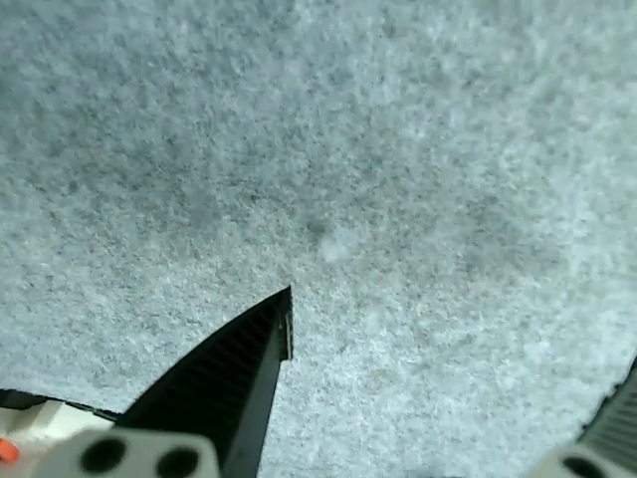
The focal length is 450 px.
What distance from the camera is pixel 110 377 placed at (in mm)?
199

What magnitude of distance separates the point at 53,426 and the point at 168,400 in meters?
0.175

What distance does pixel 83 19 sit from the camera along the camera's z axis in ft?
0.341

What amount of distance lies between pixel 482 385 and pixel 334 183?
97 mm

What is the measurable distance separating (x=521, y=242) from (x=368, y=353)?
6.8 cm

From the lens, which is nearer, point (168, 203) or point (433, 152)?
point (433, 152)

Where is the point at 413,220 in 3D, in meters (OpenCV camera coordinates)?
(0.026, -0.005, 0.124)

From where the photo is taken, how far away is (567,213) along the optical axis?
0.115 meters

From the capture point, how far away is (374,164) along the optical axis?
0.378ft

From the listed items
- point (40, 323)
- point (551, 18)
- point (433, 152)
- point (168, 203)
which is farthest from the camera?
point (40, 323)

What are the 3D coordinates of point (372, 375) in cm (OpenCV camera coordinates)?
(2.1, 5.2, 17.1)

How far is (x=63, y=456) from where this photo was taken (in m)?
0.068

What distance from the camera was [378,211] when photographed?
4.88 inches

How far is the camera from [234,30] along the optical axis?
0.100 metres

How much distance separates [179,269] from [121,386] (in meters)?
0.086

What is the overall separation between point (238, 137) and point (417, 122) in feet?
0.149

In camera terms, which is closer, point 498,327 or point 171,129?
point 171,129

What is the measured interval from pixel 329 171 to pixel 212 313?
76mm

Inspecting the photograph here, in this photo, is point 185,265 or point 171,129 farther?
point 185,265

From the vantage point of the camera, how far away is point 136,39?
10.5cm

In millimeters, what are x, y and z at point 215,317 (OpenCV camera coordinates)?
(-38, 28, 165)

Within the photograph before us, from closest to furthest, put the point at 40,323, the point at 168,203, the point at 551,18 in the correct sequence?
the point at 551,18 < the point at 168,203 < the point at 40,323

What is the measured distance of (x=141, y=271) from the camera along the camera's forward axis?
0.510 ft
